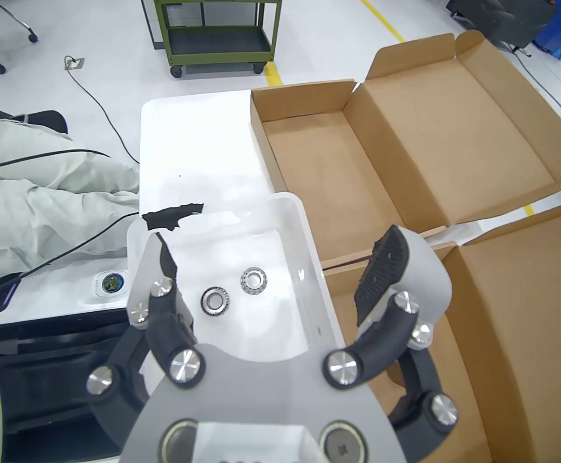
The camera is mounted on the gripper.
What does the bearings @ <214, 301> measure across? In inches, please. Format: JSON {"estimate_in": 1.5}
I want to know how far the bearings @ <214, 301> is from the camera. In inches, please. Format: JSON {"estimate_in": 11.1}
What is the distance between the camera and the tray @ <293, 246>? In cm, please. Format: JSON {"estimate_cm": 28.8}
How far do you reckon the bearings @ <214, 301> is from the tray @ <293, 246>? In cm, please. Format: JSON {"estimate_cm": 13.0}
